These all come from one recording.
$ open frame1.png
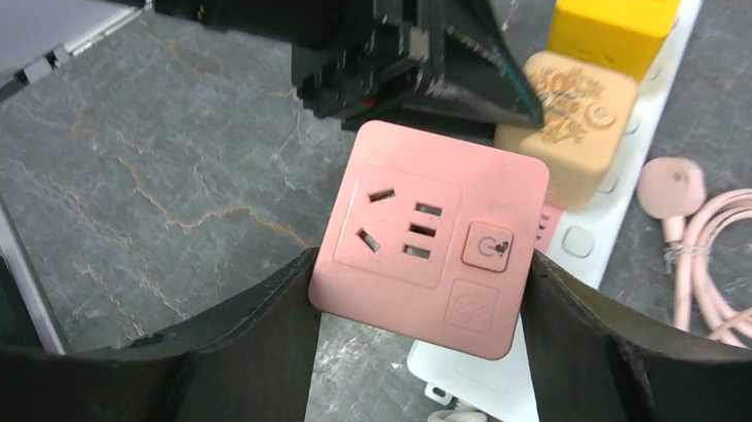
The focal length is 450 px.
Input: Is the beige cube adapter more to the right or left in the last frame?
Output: Right
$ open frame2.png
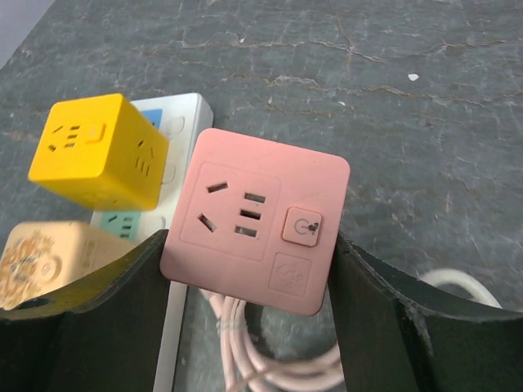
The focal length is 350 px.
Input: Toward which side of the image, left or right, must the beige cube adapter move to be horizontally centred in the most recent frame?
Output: Right
